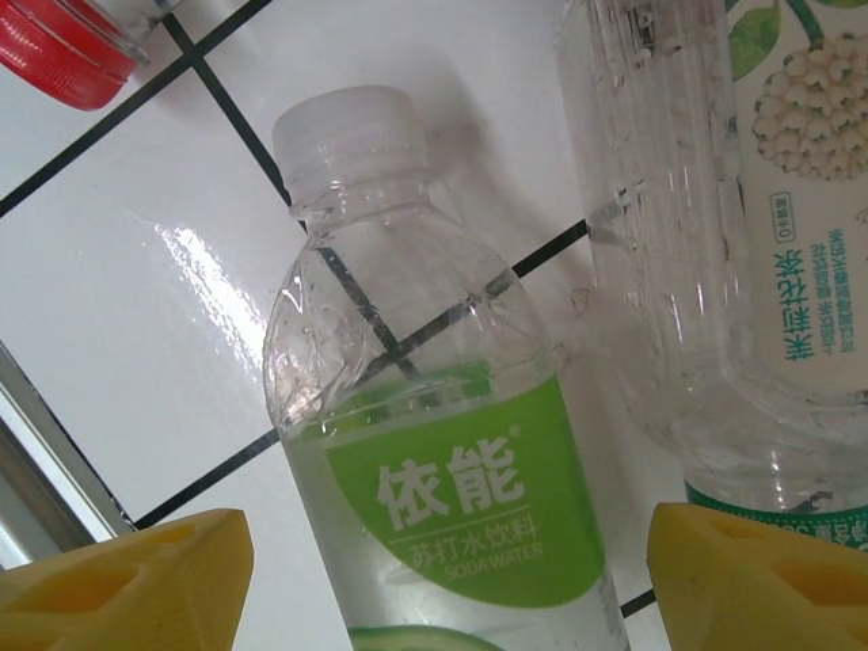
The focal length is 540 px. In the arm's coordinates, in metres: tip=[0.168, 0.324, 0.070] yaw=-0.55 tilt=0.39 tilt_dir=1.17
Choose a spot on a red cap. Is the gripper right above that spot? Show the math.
Red cap: pixel (61, 48)
Spot straight below the gripper: (446, 521)
Error right in the picture ≈ -0.079 m
Error up in the picture ≈ 0.093 m
Picture right, in the arm's axes = (cos(yaw), sin(yaw)) = (cos(-0.55), sin(-0.55)) = (0.853, -0.523)
Picture up, in the arm's axes = (-sin(yaw), cos(yaw)) = (0.523, 0.853)
Move = error right · picture right + error up · picture up = -0.079 · (0.853, -0.523) + 0.093 · (0.523, 0.853) = (-0.019, 0.121) m
Target = tip + move = (0.168, 0.324) + (-0.019, 0.121) = (0.149, 0.445) m
Length of the move = √((-0.019)² + 0.121²) = 0.122 m
Lined up (within 0.02 m)? 0.122 ≥ 0.02, so no
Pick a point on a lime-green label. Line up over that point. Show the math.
Lime-green label: pixel (448, 461)
Spot straight below the gripper: (446, 521)
Error right in the picture ≈ 0.000 m
Error up in the picture ≈ 0.011 m
Picture right, in the arm's axes = (cos(yaw), sin(yaw)) = (cos(-0.55), sin(-0.55)) = (0.853, -0.523)
Picture up, in the arm's axes = (-sin(yaw), cos(yaw)) = (0.523, 0.853)
Move = error right · picture right + error up · picture up = 0.000 · (0.853, -0.523) + 0.011 · (0.523, 0.853) = (0.006, 0.009) m
Target = tip + move = (0.168, 0.324) + (0.006, 0.009) = (0.174, 0.333) m
Length of the move = √(0.006² + 0.009²) = 0.011 m
Already lined up (within 0.02 m)? 0.011 < 0.02, so yes
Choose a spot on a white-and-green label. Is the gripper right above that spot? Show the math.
White-and-green label: pixel (760, 231)
Spot straight below the gripper: (446, 521)
Error right in the picture ≈ 0.052 m
Error up in the picture ≈ 0.049 m
Picture right, in the arm's axes = (cos(yaw), sin(yaw)) = (cos(-0.55), sin(-0.55)) = (0.853, -0.523)
Picture up, in the arm's axes = (-sin(yaw), cos(yaw)) = (0.523, 0.853)
Move = error right · picture right + error up · picture up = 0.052 · (0.853, -0.523) + 0.049 · (0.523, 0.853) = (0.070, 0.015) m
Target = tip + move = (0.168, 0.324) + (0.070, 0.015) = (0.238, 0.339) m
Length of the move = √(0.070² + 0.015²) = 0.072 m
Lined up (within 0.02 m)? 0.072 ≥ 0.02, so no
